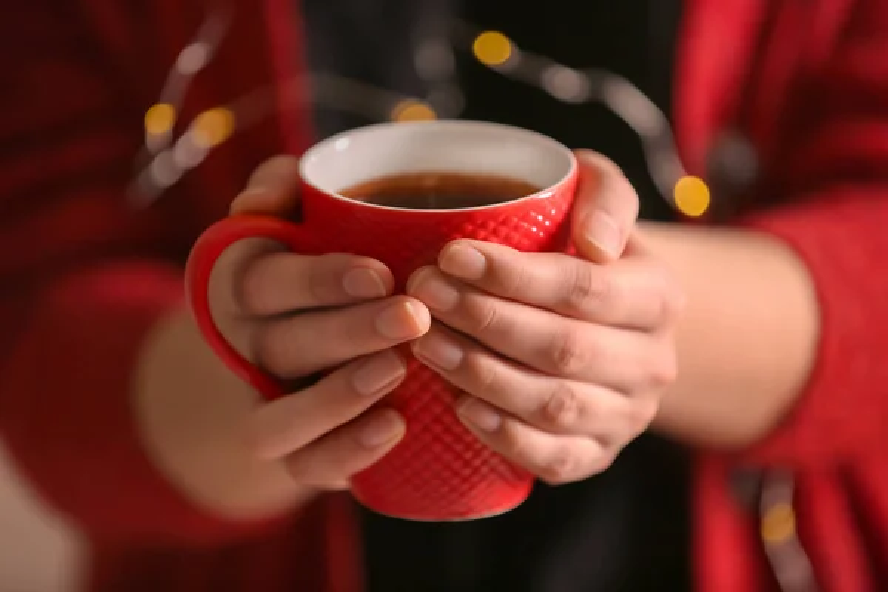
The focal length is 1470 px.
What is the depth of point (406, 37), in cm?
63.3
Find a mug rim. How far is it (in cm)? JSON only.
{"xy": [438, 123], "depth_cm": 49.0}
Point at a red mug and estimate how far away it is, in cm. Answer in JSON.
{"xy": [409, 246], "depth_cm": 43.0}
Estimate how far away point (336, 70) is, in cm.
63.1
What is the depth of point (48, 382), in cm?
63.2
